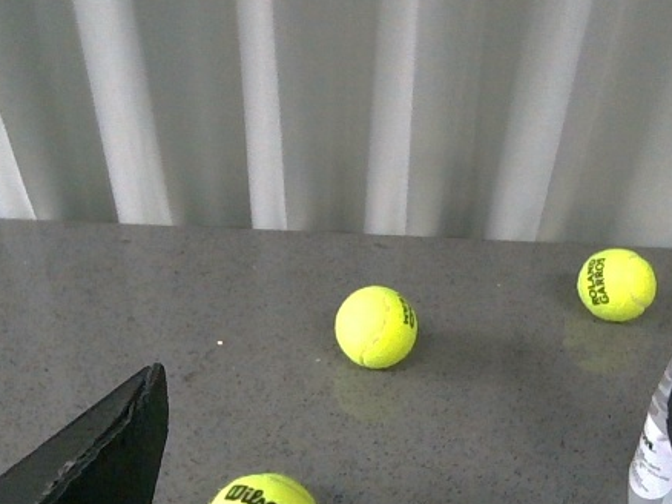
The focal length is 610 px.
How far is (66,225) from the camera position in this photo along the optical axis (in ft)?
2.328

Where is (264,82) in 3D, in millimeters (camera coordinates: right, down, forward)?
(-71, -171, 622)

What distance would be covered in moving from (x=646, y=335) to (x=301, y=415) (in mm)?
339

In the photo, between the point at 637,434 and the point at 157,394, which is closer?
the point at 157,394

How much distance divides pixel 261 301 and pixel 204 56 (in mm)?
266

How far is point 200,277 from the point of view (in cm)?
62.3

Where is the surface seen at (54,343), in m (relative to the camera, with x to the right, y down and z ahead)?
(-0.240, 0.078, 0.528)

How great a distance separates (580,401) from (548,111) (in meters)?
0.300

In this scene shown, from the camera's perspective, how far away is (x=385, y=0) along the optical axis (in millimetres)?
586

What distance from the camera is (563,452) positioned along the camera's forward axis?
1.439 ft

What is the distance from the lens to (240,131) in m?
0.679

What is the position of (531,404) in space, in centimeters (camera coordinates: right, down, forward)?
(15.6, 12.2, 48.1)

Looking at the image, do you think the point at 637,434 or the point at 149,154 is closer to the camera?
the point at 637,434

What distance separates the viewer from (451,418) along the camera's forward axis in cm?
46.5

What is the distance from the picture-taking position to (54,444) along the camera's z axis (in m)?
0.078

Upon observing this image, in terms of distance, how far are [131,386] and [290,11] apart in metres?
0.558

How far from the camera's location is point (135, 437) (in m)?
0.086

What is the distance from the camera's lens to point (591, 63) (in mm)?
602

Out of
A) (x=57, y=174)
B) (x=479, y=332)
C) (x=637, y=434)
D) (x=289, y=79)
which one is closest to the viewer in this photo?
(x=637, y=434)

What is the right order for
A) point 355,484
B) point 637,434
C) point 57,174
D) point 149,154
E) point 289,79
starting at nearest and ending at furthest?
point 355,484, point 637,434, point 289,79, point 149,154, point 57,174

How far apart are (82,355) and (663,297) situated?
56.6 cm

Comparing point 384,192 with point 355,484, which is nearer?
point 355,484

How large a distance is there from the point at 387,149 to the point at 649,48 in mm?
285
